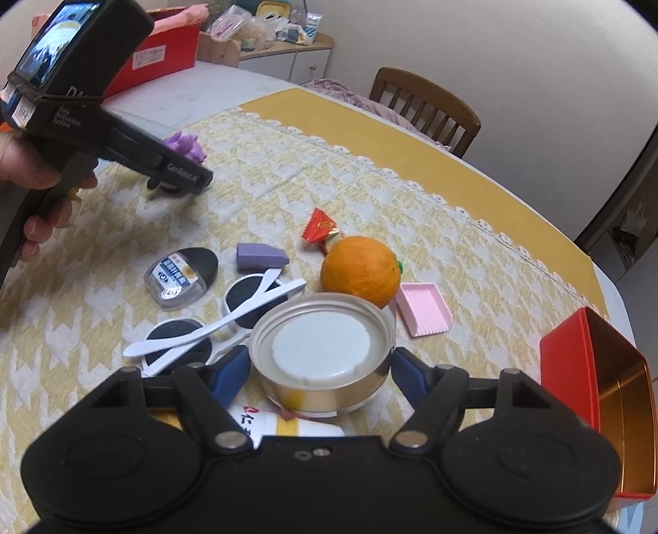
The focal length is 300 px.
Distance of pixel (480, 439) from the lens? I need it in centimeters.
5.2 centimeters
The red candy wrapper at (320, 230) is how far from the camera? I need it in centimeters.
23.6 centimeters
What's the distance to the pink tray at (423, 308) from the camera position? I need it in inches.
9.3 inches
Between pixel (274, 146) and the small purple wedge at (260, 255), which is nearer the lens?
the small purple wedge at (260, 255)
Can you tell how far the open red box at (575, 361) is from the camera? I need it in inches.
7.4 inches
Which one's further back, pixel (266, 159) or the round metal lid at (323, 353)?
pixel (266, 159)
